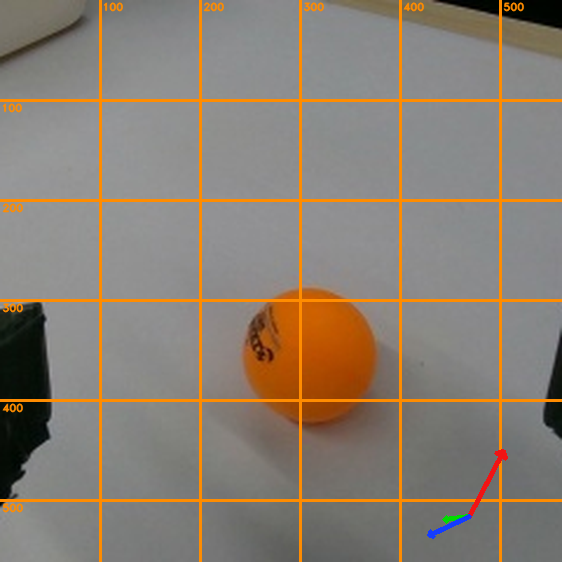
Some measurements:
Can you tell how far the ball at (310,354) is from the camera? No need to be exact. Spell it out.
five inches
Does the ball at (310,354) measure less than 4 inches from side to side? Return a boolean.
true
